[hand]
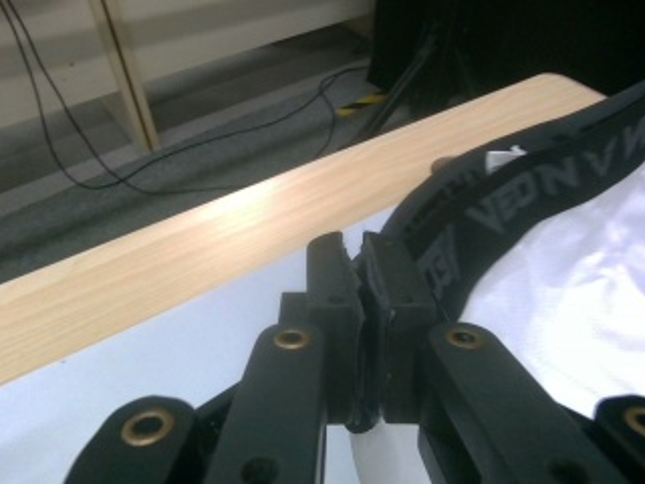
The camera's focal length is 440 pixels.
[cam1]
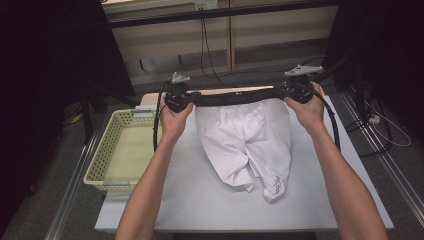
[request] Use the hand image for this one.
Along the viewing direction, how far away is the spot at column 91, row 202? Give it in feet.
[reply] 4.1
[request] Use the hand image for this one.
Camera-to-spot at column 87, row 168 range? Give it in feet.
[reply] 4.5
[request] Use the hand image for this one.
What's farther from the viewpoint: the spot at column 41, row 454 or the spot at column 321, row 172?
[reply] spot at column 321, row 172
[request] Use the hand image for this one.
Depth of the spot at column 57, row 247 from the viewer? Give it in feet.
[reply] 3.8
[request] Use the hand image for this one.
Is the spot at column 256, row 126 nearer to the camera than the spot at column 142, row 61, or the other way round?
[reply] spot at column 142, row 61
